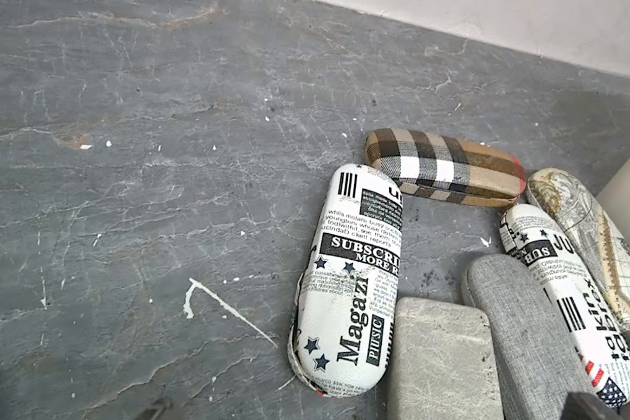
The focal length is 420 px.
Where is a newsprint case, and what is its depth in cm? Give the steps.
Position in the image: (351, 282)
Edges: (333, 396), (362, 164)
Size in pixels = sqrt((362 - 333)**2 + (396 - 164)**2) = 234 px
Real size ~ 15.9 cm
Distance from the camera = focal length * real size / size in pixels = 420 * 15.9 / 234 = 28.5 cm
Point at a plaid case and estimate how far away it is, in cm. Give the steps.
Position in the image: (445, 167)
Edges: (438, 200), (451, 137)
Size in pixels = sqrt((451 - 438)**2 + (200 - 137)**2) = 64 px
Real size ~ 5.8 cm
Distance from the camera = focal length * real size / size in pixels = 420 * 5.8 / 64 = 38.1 cm
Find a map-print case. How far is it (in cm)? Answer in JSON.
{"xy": [593, 244], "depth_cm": 36.8}
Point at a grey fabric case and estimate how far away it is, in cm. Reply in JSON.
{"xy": [522, 353], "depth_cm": 27.4}
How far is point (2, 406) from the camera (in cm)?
20.4
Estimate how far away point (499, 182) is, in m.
0.38
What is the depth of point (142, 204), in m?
0.29
